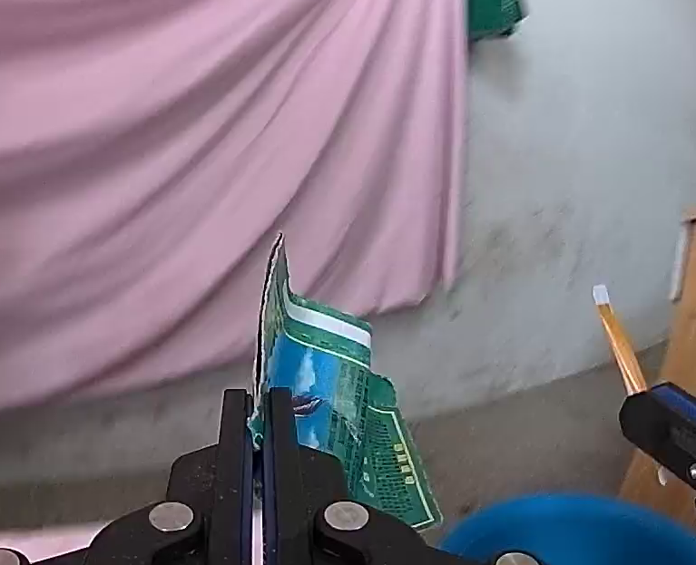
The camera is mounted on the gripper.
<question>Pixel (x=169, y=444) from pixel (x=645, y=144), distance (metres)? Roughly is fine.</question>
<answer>1.95 meters</answer>
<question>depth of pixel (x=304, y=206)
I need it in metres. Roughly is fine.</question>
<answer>1.12 meters</answer>
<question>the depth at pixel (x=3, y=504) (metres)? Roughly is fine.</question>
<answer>0.93 meters</answer>
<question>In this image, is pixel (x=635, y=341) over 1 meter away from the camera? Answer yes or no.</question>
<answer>yes</answer>
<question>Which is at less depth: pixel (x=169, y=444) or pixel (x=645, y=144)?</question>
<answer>pixel (x=169, y=444)</answer>
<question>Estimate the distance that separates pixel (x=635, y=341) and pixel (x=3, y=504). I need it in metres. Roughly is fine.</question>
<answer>2.32 meters</answer>
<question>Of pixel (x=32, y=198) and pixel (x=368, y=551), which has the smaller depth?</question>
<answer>pixel (x=368, y=551)</answer>
